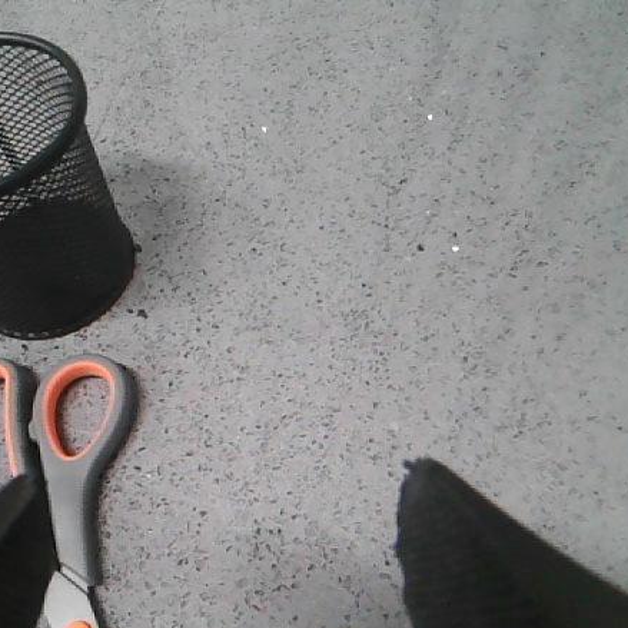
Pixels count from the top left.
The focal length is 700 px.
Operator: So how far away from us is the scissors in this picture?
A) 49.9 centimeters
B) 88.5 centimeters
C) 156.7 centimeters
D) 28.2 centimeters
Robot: D)
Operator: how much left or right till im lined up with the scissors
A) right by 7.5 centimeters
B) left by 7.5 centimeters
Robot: B)
